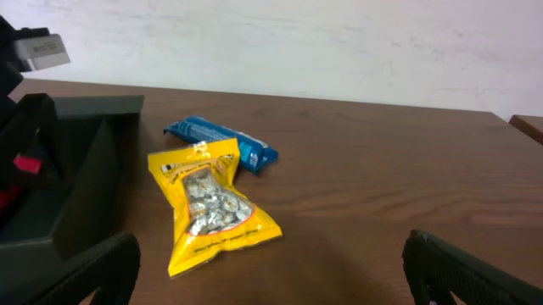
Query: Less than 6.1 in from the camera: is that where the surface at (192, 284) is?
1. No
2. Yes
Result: 1. No
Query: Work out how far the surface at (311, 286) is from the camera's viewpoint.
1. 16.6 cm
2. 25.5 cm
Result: 2. 25.5 cm
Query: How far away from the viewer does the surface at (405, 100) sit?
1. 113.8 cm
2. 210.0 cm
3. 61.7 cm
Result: 3. 61.7 cm
